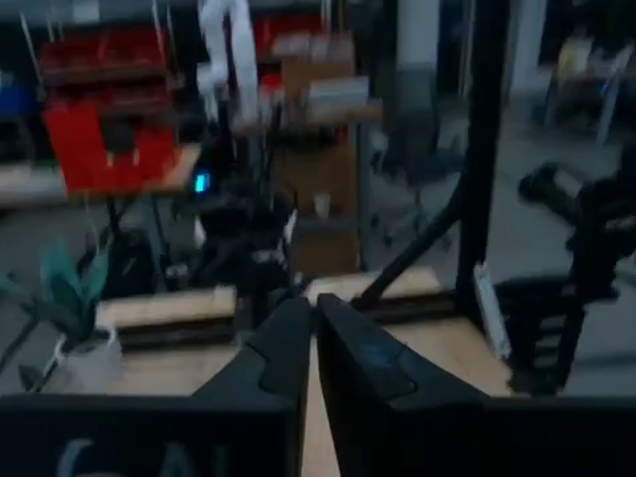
Does the spot at (550, 233) lie farther from the camera than the spot at (1, 227)? Yes or no?
Answer:
no
Straight-line distance, the spot at (386, 198) to the spot at (610, 20), in metres? Round it.
Answer:
2.9 m
Guess how far the spot at (86, 147) is from the lens. Measure in metres. Round it.
Answer:
1.9 m
The spot at (489, 58) — depth, in metres? Round it.
Answer:
0.6 m
